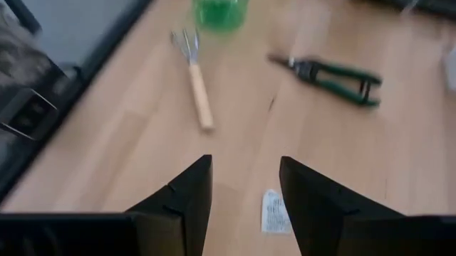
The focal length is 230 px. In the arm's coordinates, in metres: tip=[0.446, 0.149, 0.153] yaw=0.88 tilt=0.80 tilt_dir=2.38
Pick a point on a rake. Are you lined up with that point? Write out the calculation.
Rake: pixel (196, 89)
Going straight down, the gripper lands at: (226, 205)
Offset right in the image ≈ -0.041 m
Offset up in the image ≈ 0.142 m
Image right, in the arm's axes = (cos(yaw), sin(yaw)) = (cos(0.88), sin(0.88)) = (0.637, 0.771)
Image up, in the arm's axes = (-sin(yaw), cos(yaw)) = (-0.771, 0.637)
Move = offset right · image right + offset up · image up = -0.041 · (0.637, 0.771) + 0.142 · (-0.771, 0.637) = (-0.136, 0.059) m
Goal = tip + move = (0.446, 0.149) + (-0.136, 0.059) = (0.310, 0.208) m
Length of the move = √((-0.136)² + 0.059²) = 0.148 m
Lined up (within 0.02 m)? 0.148 ≥ 0.02, so no
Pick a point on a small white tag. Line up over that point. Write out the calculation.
Small white tag: pixel (274, 212)
Going straight down, the gripper lands at: (226, 205)
Offset right in the image ≈ 0.053 m
Offset up in the image ≈ -0.006 m
Image right, in the arm's axes = (cos(yaw), sin(yaw)) = (cos(0.88), sin(0.88)) = (0.637, 0.771)
Image up, in the arm's axes = (-sin(yaw), cos(yaw)) = (-0.771, 0.637)
Move = offset right · image right + offset up · image up = 0.053 · (0.637, 0.771) + (-0.006) · (-0.771, 0.637) = (0.038, 0.037) m
Goal = tip + move = (0.446, 0.149) + (0.038, 0.037) = (0.484, 0.186) m
Length of the move = √(0.038² + 0.037²) = 0.053 m
Lined up to begin with (within 0.02 m)? 0.053 ≥ 0.02, so no
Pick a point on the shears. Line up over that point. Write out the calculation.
Shears: pixel (333, 72)
Going straight down, the gripper lands at: (226, 205)
Offset right in the image ≈ 0.154 m
Offset up in the image ≈ 0.184 m
Image right, in the arm's axes = (cos(yaw), sin(yaw)) = (cos(0.88), sin(0.88)) = (0.637, 0.771)
Image up, in the arm's axes = (-sin(yaw), cos(yaw)) = (-0.771, 0.637)
Move = offset right · image right + offset up · image up = 0.154 · (0.637, 0.771) + 0.184 · (-0.771, 0.637) = (-0.044, 0.236) m
Goal = tip + move = (0.446, 0.149) + (-0.044, 0.236) = (0.402, 0.385) m
Length of the move = √((-0.044)² + 0.236²) = 0.240 m
Lined up to begin with (within 0.02 m)? 0.240 ≥ 0.02, so no
